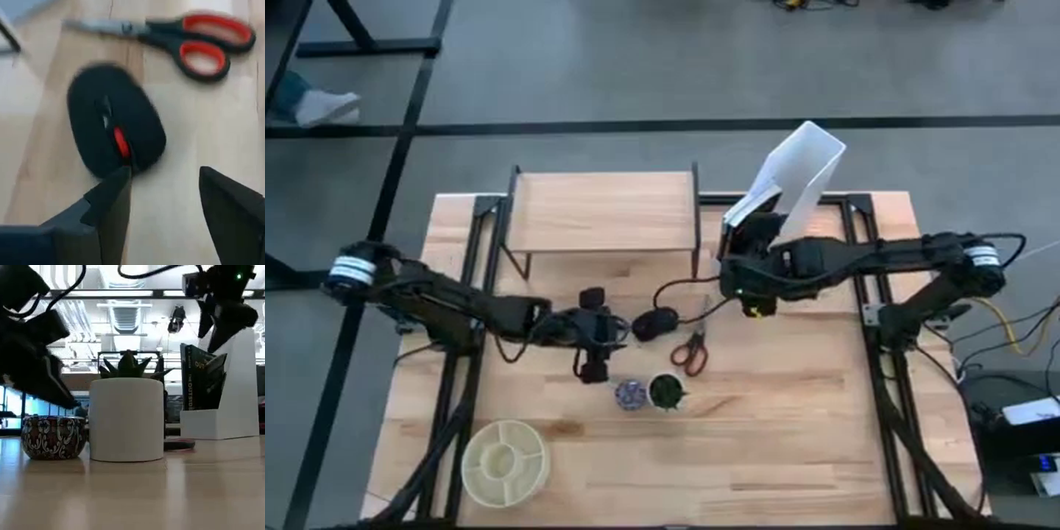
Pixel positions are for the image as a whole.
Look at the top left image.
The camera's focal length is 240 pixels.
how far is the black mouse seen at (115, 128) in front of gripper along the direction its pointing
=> About 5.3 centimeters.
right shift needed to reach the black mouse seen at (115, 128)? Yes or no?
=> No.
